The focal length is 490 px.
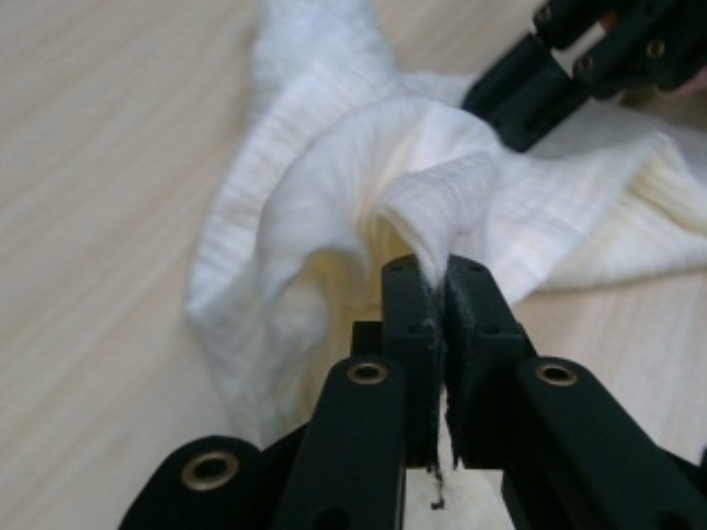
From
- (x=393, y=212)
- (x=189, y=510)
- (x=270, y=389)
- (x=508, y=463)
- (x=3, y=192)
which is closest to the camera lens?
(x=189, y=510)

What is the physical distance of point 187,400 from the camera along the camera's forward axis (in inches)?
6.59

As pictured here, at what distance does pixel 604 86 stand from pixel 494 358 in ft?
0.450

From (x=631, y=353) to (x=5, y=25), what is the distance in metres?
0.342

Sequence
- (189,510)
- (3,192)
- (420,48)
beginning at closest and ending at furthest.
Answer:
(189,510) < (3,192) < (420,48)

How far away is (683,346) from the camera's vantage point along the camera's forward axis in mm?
170

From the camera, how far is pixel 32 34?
0.267 m

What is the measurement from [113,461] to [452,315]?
0.128 m

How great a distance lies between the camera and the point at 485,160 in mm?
156

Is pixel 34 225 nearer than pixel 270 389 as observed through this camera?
No

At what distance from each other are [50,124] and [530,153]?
0.215m

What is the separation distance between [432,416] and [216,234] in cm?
13.1

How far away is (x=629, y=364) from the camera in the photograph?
0.550 feet

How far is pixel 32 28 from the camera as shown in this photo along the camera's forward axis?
0.270m

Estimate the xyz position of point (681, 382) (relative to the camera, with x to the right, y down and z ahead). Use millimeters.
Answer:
(116, 42, 164)

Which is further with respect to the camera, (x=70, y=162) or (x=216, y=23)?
(x=216, y=23)

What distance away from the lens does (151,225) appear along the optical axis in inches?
7.98

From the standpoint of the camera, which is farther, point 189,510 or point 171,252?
point 171,252

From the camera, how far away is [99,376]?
0.172 metres

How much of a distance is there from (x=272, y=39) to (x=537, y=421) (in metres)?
0.197

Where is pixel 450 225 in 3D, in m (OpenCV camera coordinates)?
(0.024, -0.010, 0.121)

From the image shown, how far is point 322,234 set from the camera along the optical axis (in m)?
0.123

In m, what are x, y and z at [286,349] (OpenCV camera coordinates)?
(-0.019, 0.024, 0.142)
